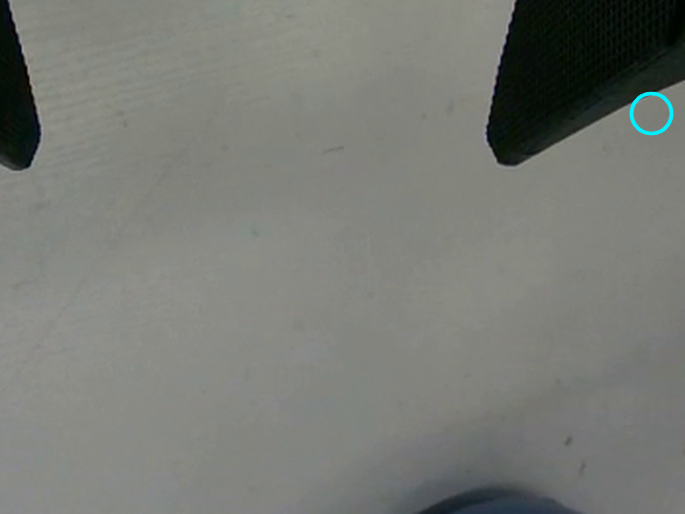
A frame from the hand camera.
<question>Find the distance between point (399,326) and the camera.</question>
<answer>Estimated at 16.0 inches.</answer>
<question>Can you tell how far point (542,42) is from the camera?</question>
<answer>I'd estimate 4.9 inches.</answer>
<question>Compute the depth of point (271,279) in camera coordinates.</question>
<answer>14.3 inches.</answer>
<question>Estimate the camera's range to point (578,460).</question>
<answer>Roughly 19.7 inches from the viewpoint.</answer>
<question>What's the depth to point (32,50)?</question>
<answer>It's roughly 11.3 inches from the lens.</answer>
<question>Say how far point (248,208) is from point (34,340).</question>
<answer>I'd say 4.3 inches.</answer>
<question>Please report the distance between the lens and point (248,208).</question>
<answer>It's 13.7 inches away.</answer>
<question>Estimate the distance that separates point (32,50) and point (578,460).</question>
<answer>Just about 15.7 inches.</answer>
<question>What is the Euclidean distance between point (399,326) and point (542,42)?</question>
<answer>Around 11.4 inches, point to point.</answer>
